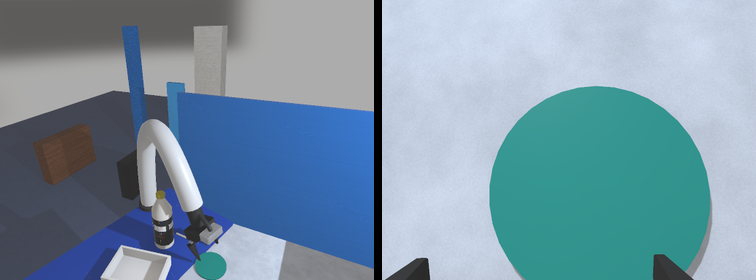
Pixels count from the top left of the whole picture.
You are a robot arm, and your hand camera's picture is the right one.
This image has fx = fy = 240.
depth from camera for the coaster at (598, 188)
4.5 in

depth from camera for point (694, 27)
5.2 in

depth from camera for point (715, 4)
5.3 in

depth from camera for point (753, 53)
5.0 in

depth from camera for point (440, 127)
5.1 in

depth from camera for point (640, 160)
4.6 in

